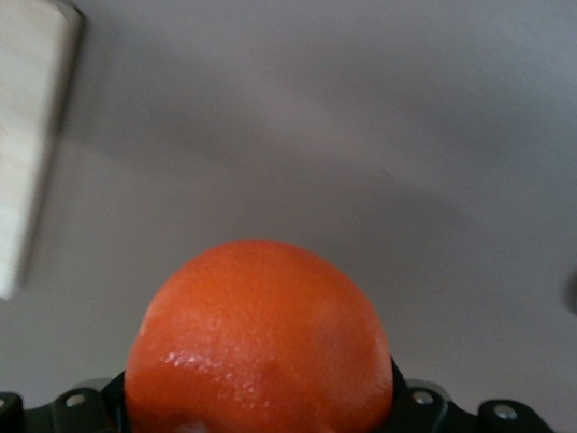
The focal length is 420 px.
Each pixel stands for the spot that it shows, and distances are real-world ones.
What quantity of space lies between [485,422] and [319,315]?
49 mm

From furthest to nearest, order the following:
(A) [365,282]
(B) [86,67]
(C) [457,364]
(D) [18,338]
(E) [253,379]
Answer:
(D) [18,338]
(C) [457,364]
(A) [365,282]
(B) [86,67]
(E) [253,379]

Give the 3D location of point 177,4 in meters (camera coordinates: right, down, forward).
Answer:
(-0.060, -0.115, 0.224)

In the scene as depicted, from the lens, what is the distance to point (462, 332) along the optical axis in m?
0.334

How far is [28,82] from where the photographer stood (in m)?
0.240

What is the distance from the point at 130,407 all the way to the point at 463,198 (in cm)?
23.3

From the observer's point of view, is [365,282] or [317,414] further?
[365,282]

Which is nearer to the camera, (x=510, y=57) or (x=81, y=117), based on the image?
(x=510, y=57)

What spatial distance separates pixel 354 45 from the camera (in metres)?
0.227

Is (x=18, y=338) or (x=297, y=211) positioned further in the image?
(x=18, y=338)

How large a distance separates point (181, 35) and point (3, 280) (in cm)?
24.4

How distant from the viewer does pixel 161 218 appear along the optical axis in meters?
0.300

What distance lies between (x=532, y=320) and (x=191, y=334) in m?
0.310

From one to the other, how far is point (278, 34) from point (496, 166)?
155 mm

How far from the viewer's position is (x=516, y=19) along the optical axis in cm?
21.3

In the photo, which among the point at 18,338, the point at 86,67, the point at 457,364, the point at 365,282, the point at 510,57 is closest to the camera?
the point at 510,57

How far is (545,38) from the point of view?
0.708 feet

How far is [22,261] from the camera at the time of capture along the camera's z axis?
12.98 inches

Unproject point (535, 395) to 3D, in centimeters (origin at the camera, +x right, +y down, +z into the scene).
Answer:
(22.0, 16.0, 36.6)

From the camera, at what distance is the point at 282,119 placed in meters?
0.253

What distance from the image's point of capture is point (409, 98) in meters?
0.240

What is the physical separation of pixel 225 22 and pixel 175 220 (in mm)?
140

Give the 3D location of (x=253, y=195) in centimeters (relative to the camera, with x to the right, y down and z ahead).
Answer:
(-2.4, -1.5, 28.3)
